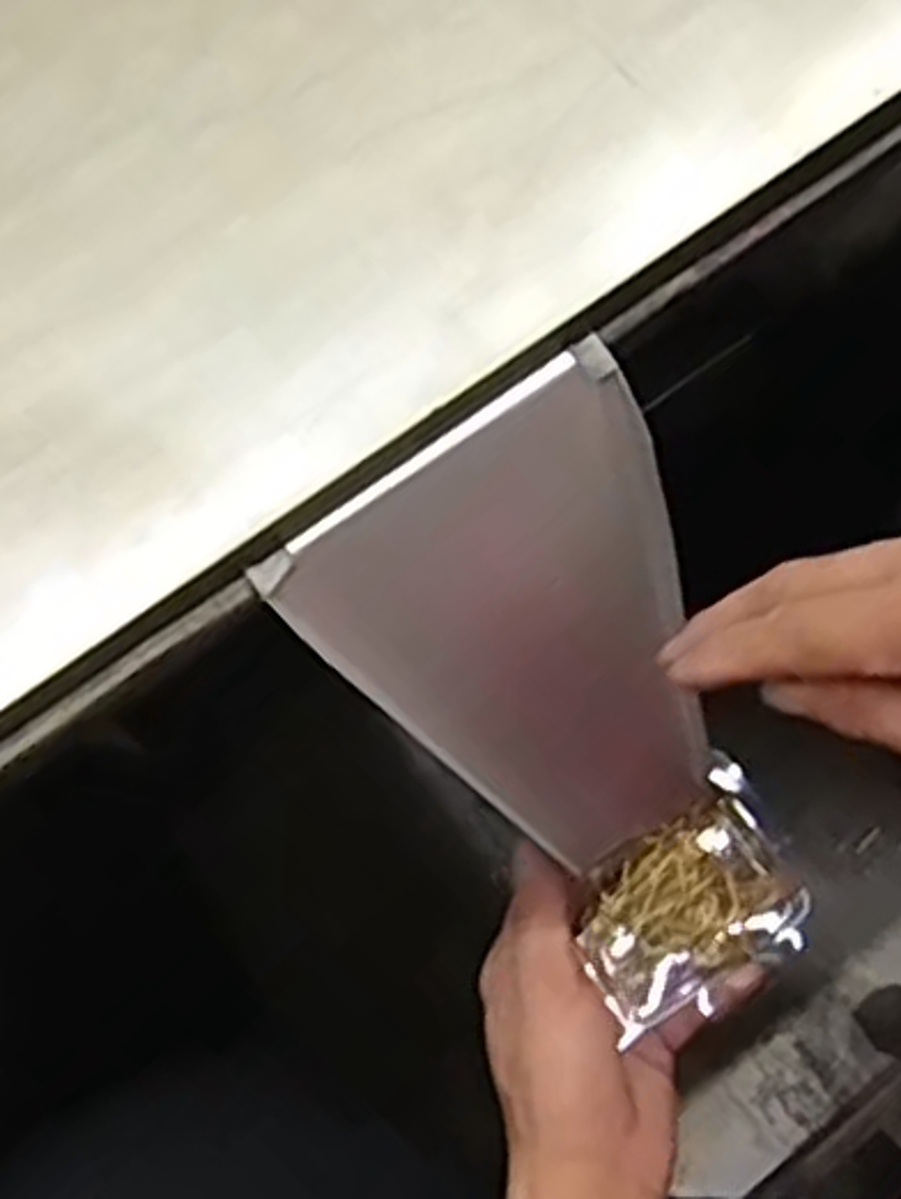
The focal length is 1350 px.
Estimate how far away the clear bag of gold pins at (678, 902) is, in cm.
47.9
